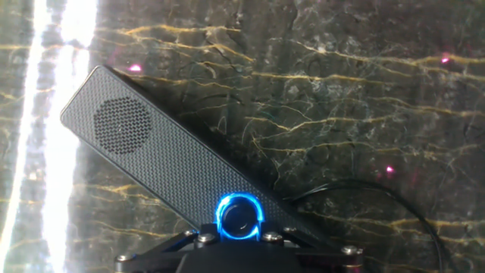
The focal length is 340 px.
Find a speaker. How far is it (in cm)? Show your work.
Position in the image: (114, 114)
Endpoints: (168, 206), (213, 150)
Span in the image = √((213 - 168)² + (206 - 150)²) = 72 px
True span ≈ 5.6 cm
Depth = focal length · true span / span in the image = 340 · 5.6 / 72 = 26.4 cm
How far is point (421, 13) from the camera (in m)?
0.30
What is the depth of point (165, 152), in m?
0.26
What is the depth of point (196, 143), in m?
0.26
